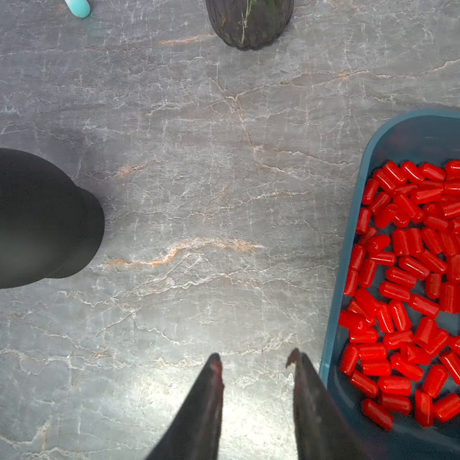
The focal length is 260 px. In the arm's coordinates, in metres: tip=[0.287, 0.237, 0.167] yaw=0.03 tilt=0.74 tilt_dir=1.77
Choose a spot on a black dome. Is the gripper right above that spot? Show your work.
Black dome: at (13, 230)
Spot straight below the gripper: (280, 327)
Offset right in the picture ≈ -0.193 m
Offset up in the picture ≈ 0.068 m
Picture right, in the arm's axes = (cos(yaw), sin(yaw)) = (cos(0.03), sin(0.03)) = (1.000, 0.030)
Picture up, in the arm's axes = (-sin(yaw), cos(yaw)) = (-0.030, 1.000)
Move = offset right × picture right + offset up × picture up = -0.193 × (1.000, 0.030) + 0.068 × (-0.030, 1.000) = (-0.195, 0.062) m
Target = tip + move = (0.287, 0.237) + (-0.195, 0.062) = (0.092, 0.299) m
Length of the move = √((-0.195)² + 0.062²) = 0.205 m
Lined up (within 0.02 m)? 0.205 ≥ 0.02, so no
